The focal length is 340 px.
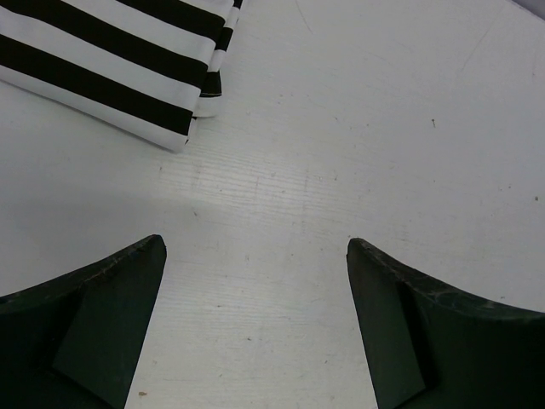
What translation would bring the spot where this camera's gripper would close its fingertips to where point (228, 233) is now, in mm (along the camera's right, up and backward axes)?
(-29, -7, -162)

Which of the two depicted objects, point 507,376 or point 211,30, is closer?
point 507,376

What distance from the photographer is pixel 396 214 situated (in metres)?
0.372

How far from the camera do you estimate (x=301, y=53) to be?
319mm

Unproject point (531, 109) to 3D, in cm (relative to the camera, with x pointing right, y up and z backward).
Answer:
(34.5, 12.7, -42.9)

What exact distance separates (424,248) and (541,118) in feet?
0.808

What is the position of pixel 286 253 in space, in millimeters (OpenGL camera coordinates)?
(20, -45, -333)

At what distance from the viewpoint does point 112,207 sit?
0.277 metres

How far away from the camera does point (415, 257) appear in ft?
1.270

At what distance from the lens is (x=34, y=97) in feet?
0.828

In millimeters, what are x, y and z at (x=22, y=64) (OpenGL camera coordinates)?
(-171, 101, -232)

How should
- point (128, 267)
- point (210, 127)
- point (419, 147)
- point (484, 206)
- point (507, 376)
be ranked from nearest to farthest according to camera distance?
point (507, 376) < point (128, 267) < point (210, 127) < point (419, 147) < point (484, 206)

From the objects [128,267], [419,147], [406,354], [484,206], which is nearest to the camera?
[406,354]

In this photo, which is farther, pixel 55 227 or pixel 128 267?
pixel 55 227

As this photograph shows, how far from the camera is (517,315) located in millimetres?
64

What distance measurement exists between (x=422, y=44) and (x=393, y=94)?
0.222ft

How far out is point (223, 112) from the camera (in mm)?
300

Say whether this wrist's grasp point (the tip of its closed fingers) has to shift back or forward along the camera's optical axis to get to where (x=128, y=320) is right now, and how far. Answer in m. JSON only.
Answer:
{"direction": "back", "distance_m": 0.035}

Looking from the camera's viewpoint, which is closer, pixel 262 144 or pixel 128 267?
pixel 128 267

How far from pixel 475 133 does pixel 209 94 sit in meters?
0.327

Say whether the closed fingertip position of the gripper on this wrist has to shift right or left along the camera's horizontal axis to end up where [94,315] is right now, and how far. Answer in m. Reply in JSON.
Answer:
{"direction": "left", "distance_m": 0.043}

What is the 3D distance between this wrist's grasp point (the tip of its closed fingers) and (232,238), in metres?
0.166

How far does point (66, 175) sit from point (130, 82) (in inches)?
3.54

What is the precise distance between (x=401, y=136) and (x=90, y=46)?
30.6 centimetres

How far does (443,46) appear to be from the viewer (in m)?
0.374

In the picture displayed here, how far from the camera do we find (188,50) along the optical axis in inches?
10.16

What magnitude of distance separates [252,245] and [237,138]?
4.00 inches
